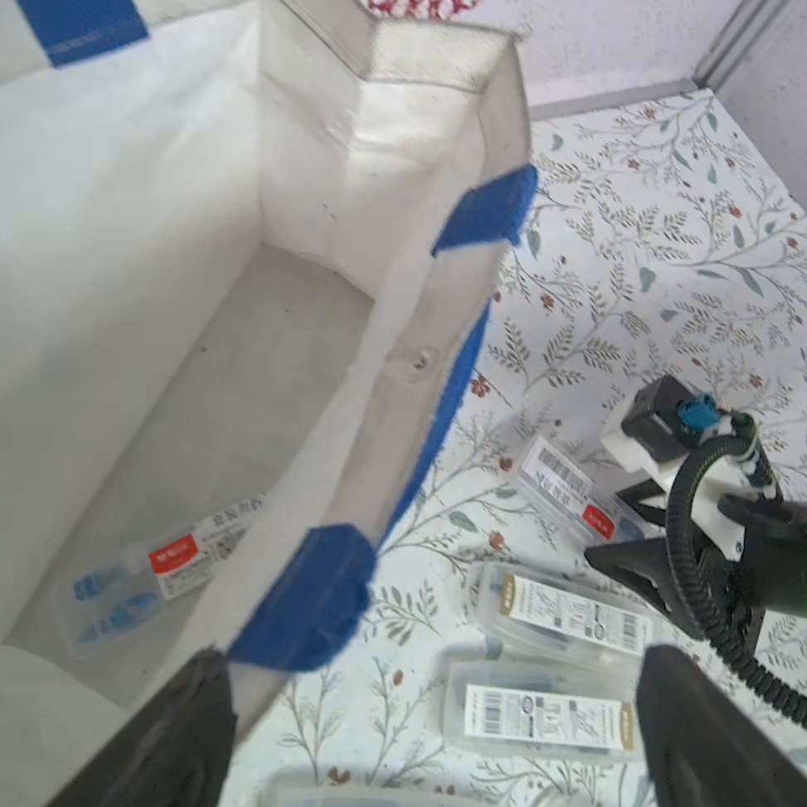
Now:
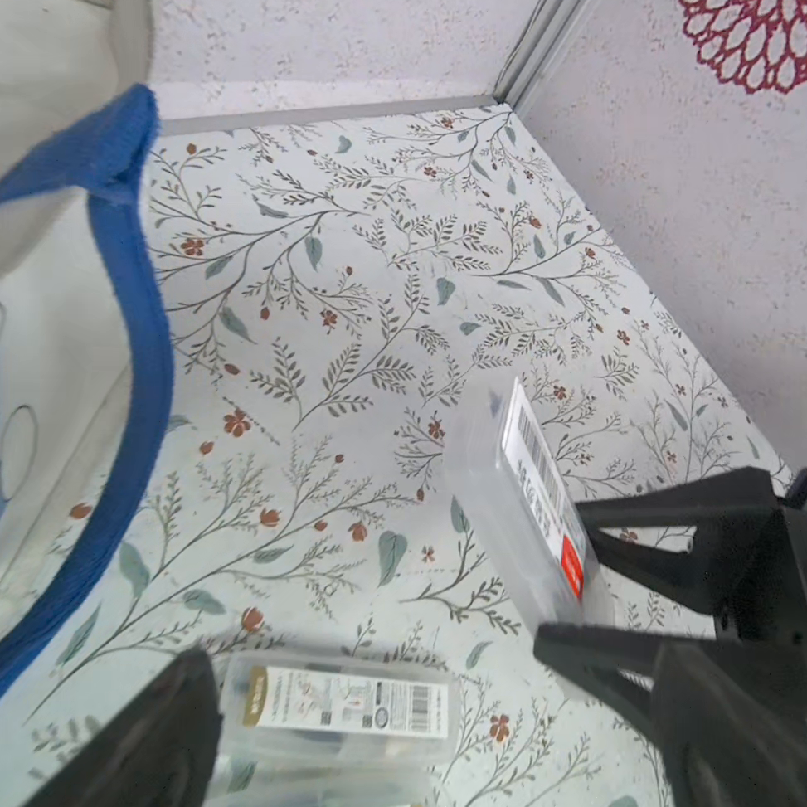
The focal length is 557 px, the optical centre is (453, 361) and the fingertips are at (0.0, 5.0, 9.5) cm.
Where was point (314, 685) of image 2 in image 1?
[548, 596]
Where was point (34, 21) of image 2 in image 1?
[425, 104]
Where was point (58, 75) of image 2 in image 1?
[429, 137]
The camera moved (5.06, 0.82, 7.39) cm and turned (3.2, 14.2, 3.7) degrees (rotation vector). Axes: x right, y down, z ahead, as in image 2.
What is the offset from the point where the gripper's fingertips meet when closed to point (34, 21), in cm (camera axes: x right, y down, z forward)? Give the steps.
Same point in image 1: (425, 104)
Lens distortion: small
Without the rotation = (425, 104) rotated by (-3.2, -14.2, -3.7) degrees = (268, 137)
Shift in x = 268 - 34 = 234 px
Pixels from centre = 268 - 453 = -185 px
Depth = (focal length * move right - pixels from centre * move ahead) / shift = (557 * 5.06 - (-185) * 7.39) / 234 = (2818.42 - (-1367.15)) / 234 = 4185.57 / 234 = 17.9 cm
Right of the camera: about -13.4 cm
Down from the camera: about -10.3 cm
Offset = (right, down, depth) - fingertips = (-13.4, -10.3, 17.9) - (0.0, 5.0, 9.5) = (-13.4, -15.3, 8.4) cm
Between the fingers? no
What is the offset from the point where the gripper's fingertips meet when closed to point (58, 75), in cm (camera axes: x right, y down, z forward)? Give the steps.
Same point in image 1: (429, 137)
Lens distortion: small
Without the rotation = (429, 137) rotated by (-3.2, -14.2, -3.7) degrees = (274, 170)
Shift in x = 274 - 58 = 216 px
Pixels from centre = 274 - 453 = -179 px
Depth = (focal length * move right - pixels from centre * move ahead) / shift = (557 * 5.06 - (-179) * 7.39) / 216 = (2818.42 - (-1322.81)) / 216 = 4141.23 / 216 = 19.2 cm
Right of the camera: about -13.6 cm
Down from the camera: about -9.3 cm
Offset = (right, down, depth) - fingertips = (-13.6, -9.3, 19.2) - (0.0, 5.0, 9.5) = (-13.6, -14.3, 9.7) cm
Between the fingers? no
